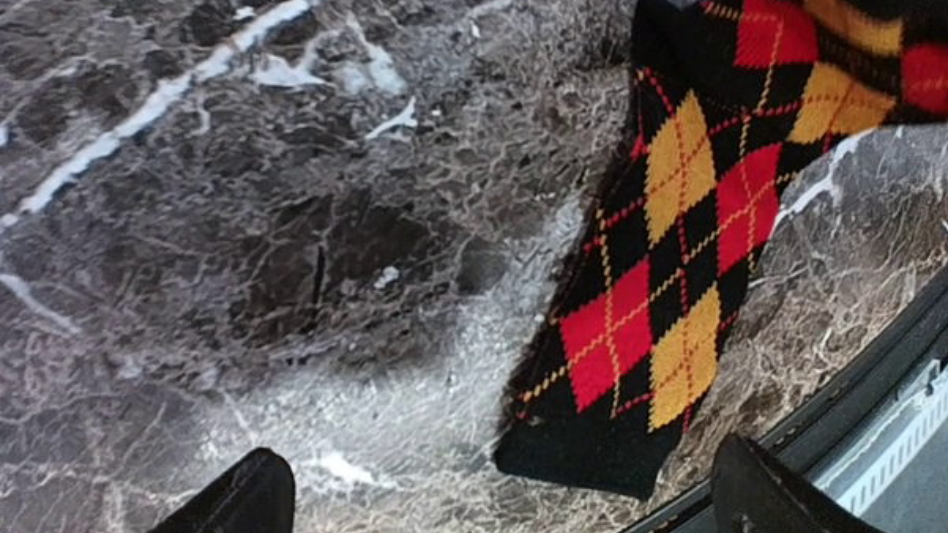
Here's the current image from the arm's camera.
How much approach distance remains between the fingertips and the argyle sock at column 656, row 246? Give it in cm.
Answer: 9.4
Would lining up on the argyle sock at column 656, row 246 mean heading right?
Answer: yes
